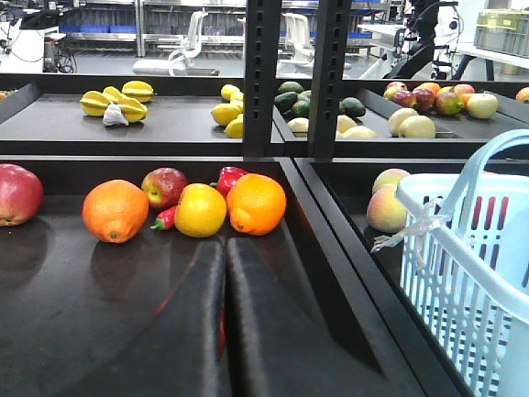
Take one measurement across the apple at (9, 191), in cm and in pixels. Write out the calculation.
Physical size ~ 9.5 cm
Edge pixels: (9, 163), (9, 225)
Size in pixels = 225 - 163 = 62 px
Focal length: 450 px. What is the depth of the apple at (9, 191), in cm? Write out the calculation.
Distance = focal length * physical size / size in pixels = 450 * 9.5 / 62 = 69.0 cm
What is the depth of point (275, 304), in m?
0.084
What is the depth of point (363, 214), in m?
0.783
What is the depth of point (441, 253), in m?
0.452
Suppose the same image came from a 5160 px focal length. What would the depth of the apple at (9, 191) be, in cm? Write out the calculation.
Distance = focal length * physical size / size in pixels = 5160 * 9.5 / 62 = 790.6 cm
